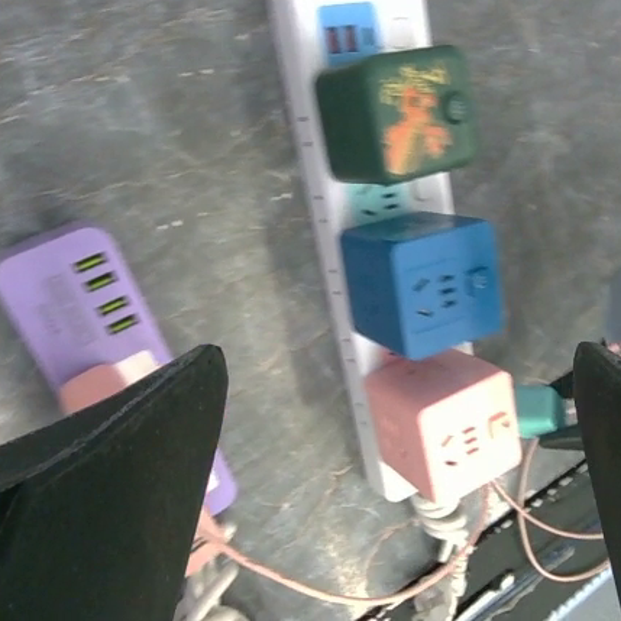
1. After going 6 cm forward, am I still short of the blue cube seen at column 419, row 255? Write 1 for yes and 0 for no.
1
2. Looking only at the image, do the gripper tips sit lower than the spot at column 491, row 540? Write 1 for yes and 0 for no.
0
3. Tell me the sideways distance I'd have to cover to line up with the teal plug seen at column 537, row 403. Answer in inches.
right: 3.4 in
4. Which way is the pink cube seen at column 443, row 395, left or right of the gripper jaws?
right
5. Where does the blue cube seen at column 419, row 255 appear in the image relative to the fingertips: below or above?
above
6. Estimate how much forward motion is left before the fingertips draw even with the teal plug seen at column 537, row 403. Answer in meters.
0.108 m
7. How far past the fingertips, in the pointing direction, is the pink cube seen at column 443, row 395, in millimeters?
73 mm
